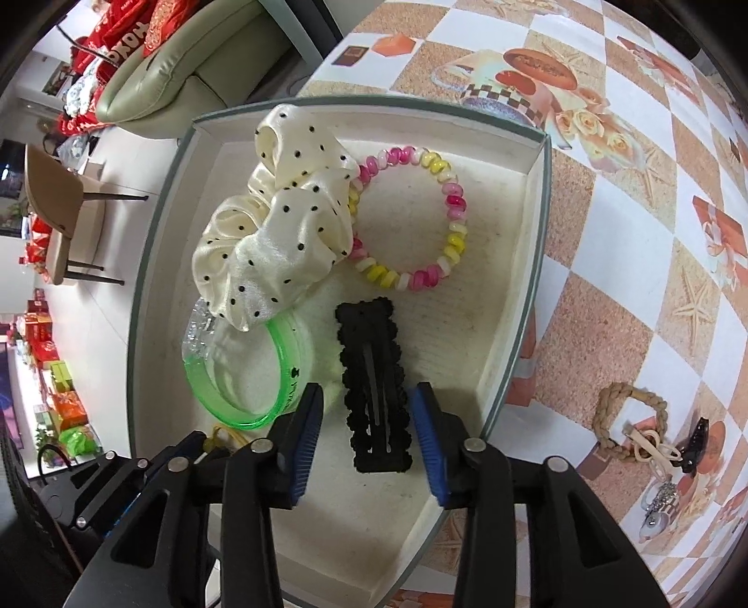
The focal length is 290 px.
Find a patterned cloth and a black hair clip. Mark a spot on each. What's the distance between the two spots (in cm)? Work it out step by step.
Patterned cloth: pixel (608, 281), depth ≈ 10.7 cm
Black hair clip: pixel (374, 374), depth ≈ 12.8 cm
Gap in the image plane ≈ 12.6 cm
Depth gap = 12.8 - 10.7 = 2.1 cm
Straight-line distance = √(gap in the image plane² + depth gap²) = √(12.6² + 2.1²) = 12.8 cm
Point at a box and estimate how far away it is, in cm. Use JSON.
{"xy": [538, 262], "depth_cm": 8.8}
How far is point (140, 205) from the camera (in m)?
1.046
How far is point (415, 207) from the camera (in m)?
0.129
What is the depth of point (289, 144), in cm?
9.2
